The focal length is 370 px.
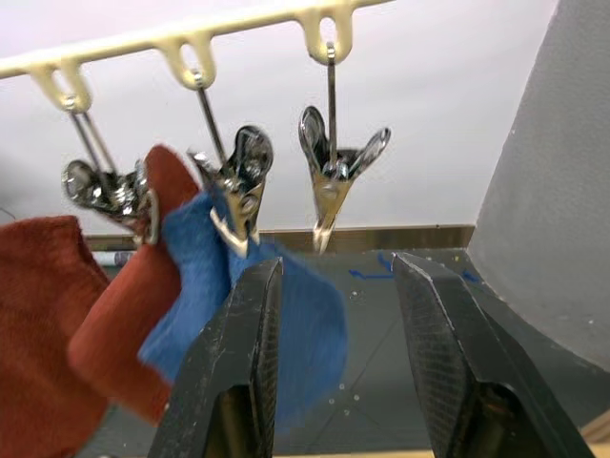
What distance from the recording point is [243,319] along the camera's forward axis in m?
0.07

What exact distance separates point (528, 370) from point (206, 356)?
55mm

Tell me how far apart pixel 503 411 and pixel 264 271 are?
0.173 ft

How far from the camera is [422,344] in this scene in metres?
0.08

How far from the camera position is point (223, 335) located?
0.225 ft

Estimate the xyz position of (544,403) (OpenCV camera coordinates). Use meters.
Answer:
(0.037, 0.027, 0.057)

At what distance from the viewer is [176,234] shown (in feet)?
0.50

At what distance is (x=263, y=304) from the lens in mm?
75

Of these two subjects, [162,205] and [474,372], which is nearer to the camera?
[474,372]

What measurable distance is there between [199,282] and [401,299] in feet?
0.29

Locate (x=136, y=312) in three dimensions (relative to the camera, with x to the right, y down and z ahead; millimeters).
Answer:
(-76, 37, 165)

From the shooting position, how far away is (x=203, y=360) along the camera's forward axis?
0.07 meters

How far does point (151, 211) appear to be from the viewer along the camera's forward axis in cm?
15.4

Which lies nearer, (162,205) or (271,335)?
(271,335)

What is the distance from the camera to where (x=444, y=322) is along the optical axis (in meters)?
0.07

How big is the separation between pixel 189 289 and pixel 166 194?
4.1cm

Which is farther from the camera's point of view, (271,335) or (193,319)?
(193,319)

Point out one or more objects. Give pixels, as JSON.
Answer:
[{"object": "bare metal clip", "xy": [329, 176]}]
